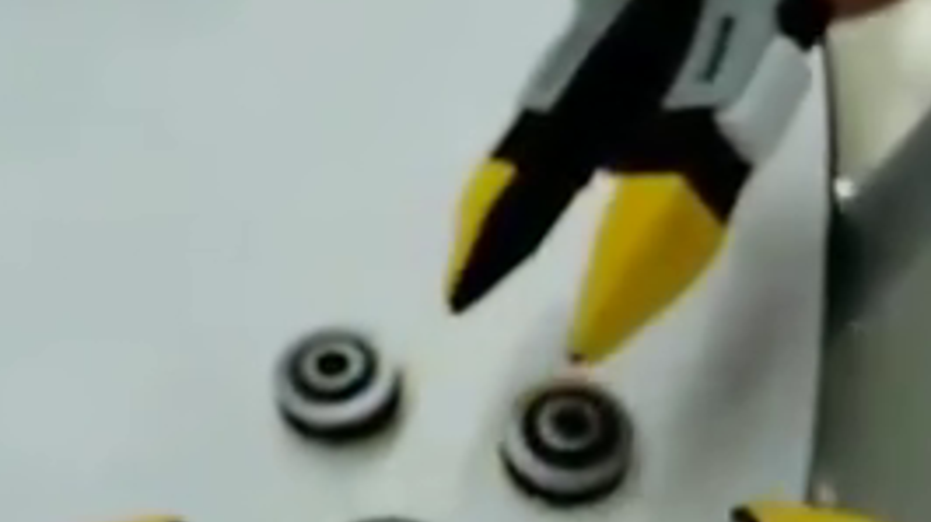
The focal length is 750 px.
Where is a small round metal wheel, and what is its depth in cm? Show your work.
Position in the image: (337, 394)
Opposite edges: (274, 387), (400, 387)
Apparent size = 400 - 274 = 126 px
Physical size: about 4.2 cm
Distance = focal length * physical size / apparent size = 750 * 4.2 / 126 = 25.0 cm
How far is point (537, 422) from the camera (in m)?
0.22
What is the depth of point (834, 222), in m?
0.32
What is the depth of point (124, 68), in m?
0.46
